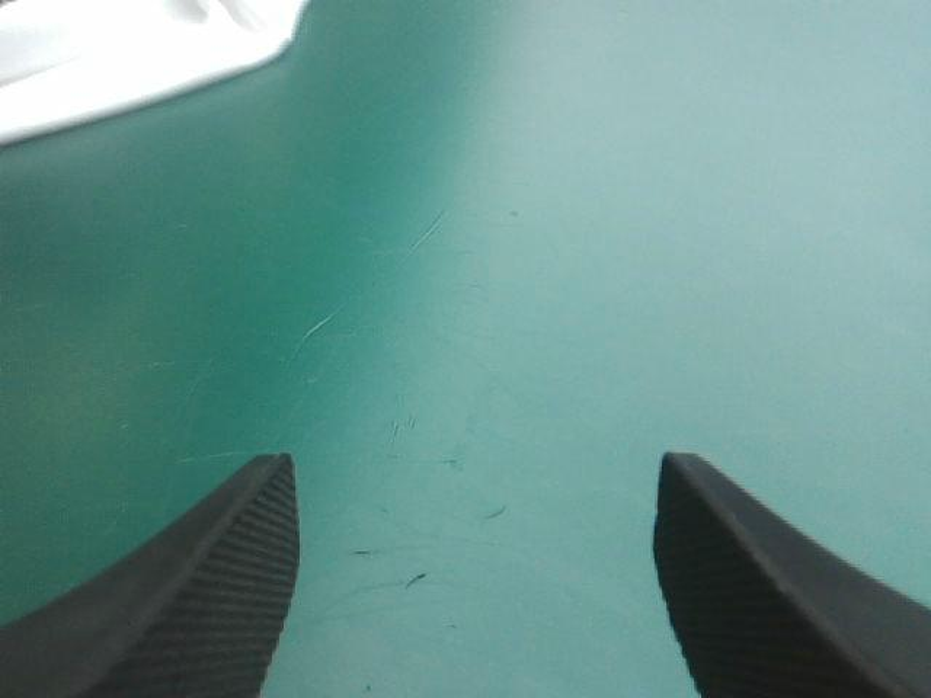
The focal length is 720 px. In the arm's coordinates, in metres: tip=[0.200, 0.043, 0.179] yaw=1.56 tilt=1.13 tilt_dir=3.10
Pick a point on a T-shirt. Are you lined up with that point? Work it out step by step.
T-shirt: at (118, 60)
Where the gripper would land, going straight down: (431, 696)
Gap right in the image ≈ -0.185 m
Gap up in the image ≈ 0.308 m
Image right, in the arm's axes = (cos(yaw), sin(yaw)) = (cos(1.56), sin(1.56)) = (0.011, 1.000)
Image up, in the arm's axes = (-sin(yaw), cos(yaw)) = (-1.000, 0.011)
Move = gap right × image right + gap up × image up = -0.185 × (0.011, 1.000) + 0.308 × (-1.000, 0.011) = (-0.310, -0.182) m
Target = tip + move = (0.200, 0.043) + (-0.310, -0.182) = (-0.110, -0.139) m
Distance to move = √((-0.310)² + (-0.182)²) = 0.359 m
Lined up (within 0.02 m)? 0.359 ≥ 0.02, so no
